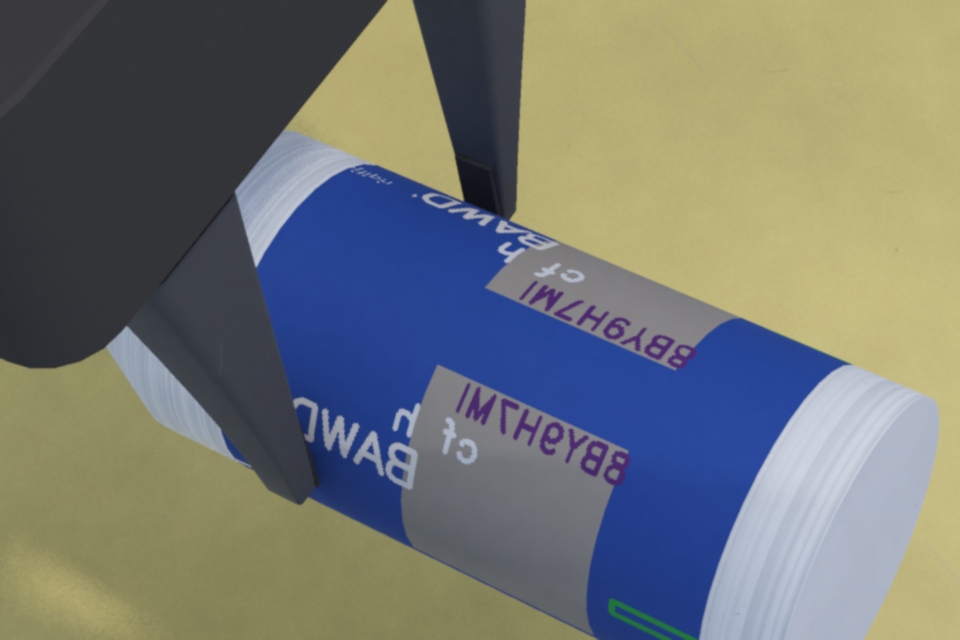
the bottle near <566, 417> further from lens than the surface at <910, 552>
(Y/N)
Answer:
N
What's the distance from my viewpoint to the surface at <195, 21>? Round it.
Answer:
About 34cm
How far off is the surface at <259, 329> from whoever took this picture? Round it.
Answer:
About 40cm
